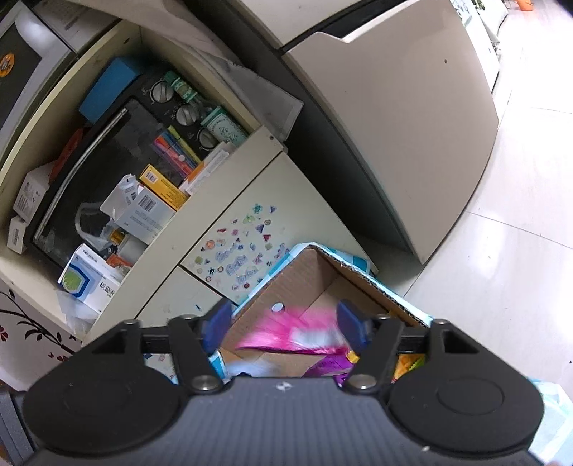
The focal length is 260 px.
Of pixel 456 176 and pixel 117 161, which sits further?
pixel 456 176

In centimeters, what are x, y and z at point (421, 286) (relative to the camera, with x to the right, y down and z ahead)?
(32.5, 10.8, 55.9)

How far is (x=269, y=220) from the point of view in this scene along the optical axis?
0.465 metres

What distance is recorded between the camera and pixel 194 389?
53 millimetres

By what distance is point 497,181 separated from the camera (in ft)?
1.770

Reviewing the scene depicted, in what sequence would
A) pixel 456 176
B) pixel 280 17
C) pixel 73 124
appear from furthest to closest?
pixel 456 176, pixel 73 124, pixel 280 17

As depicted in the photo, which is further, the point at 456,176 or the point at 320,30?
the point at 456,176

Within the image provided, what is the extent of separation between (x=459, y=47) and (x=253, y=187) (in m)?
0.627

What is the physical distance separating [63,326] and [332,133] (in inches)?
24.24

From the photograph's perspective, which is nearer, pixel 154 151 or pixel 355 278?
pixel 355 278

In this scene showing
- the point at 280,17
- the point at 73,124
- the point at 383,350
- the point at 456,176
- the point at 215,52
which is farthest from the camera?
the point at 456,176

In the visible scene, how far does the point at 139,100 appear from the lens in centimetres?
37.8

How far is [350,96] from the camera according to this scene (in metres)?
0.346

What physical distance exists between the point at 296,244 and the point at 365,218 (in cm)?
22.0

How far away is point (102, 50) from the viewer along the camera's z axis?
272 mm

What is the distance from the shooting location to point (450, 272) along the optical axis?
523mm

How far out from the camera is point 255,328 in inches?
13.44

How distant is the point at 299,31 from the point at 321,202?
30.9 centimetres

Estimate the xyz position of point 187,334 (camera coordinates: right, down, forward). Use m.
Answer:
(-0.030, 0.030, 0.078)

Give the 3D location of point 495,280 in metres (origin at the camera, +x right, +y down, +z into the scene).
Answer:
(0.456, 0.085, 0.431)

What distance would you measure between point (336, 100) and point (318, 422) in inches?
15.23

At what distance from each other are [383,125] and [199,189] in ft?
1.031

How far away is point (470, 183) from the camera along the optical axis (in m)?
0.552
